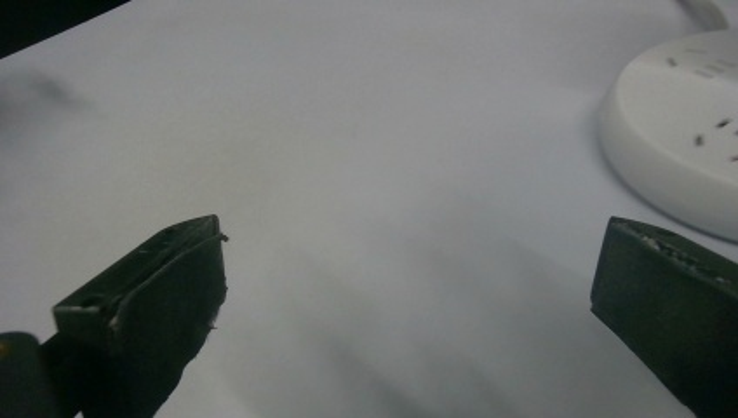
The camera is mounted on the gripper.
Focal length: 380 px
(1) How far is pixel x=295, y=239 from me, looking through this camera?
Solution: ~19.0 centimeters
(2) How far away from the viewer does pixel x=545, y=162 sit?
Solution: ~19.2 centimeters
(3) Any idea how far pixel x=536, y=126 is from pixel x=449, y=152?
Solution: ~5.1 centimeters
